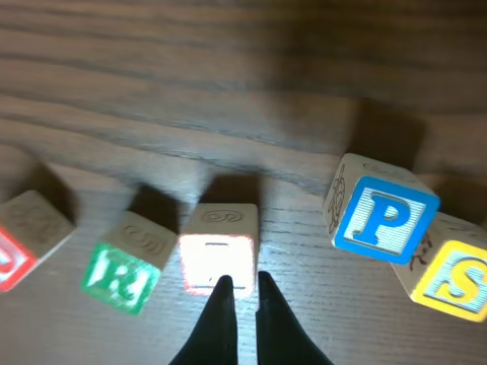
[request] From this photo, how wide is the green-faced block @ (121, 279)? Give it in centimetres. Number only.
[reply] 3.0
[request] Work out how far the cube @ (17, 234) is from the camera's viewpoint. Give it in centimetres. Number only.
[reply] 14.3
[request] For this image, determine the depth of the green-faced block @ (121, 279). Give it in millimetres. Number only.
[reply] 141
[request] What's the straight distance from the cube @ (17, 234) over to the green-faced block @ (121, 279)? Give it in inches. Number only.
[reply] 2.0
